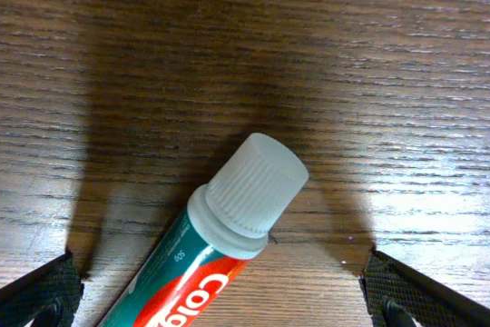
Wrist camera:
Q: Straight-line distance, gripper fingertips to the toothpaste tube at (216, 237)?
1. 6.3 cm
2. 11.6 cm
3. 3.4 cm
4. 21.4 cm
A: 3
